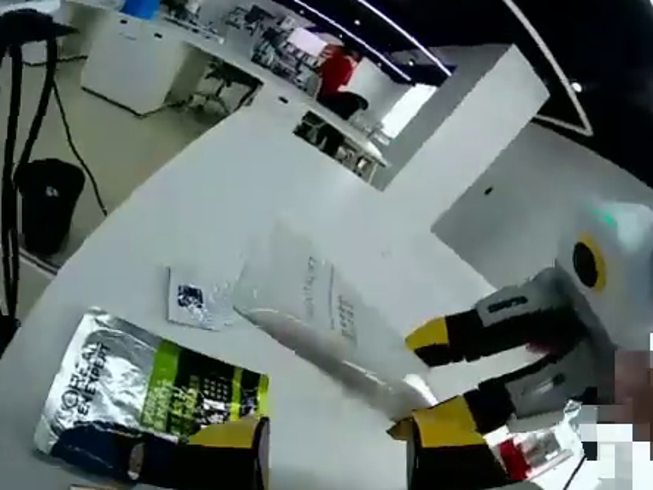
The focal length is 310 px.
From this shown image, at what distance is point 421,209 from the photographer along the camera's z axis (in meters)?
3.000

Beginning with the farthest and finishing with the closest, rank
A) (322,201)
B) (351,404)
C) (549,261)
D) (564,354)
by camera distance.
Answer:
(549,261)
(322,201)
(351,404)
(564,354)

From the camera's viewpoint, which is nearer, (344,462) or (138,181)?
(344,462)

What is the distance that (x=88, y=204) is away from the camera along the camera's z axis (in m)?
1.139

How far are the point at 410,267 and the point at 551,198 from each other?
109.13 inches

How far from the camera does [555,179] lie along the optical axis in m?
2.527

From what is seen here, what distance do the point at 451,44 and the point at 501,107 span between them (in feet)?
5.751

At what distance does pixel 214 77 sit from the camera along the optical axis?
3.149 metres

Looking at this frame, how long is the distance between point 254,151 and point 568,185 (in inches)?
122.34

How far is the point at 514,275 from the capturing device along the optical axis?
252.1 cm

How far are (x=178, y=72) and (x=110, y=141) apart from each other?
0.987 m

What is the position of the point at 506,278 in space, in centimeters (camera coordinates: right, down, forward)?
(171.4, 28.0, 258.0)

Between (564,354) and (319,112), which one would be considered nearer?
(564,354)

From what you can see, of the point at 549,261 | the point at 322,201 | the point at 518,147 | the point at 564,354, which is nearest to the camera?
the point at 564,354

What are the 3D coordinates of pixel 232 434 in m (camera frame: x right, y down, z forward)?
(-0.029, 0.057, 0.079)

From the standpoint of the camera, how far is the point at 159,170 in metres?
0.372

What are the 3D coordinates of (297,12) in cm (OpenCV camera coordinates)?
(-51.1, -397.1, 415.4)

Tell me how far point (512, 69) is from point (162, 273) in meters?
3.189

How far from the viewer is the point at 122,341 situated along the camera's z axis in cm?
18.0

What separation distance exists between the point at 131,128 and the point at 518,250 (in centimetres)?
351.0

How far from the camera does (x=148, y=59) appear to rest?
5.943 ft

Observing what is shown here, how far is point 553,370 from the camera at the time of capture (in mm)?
121
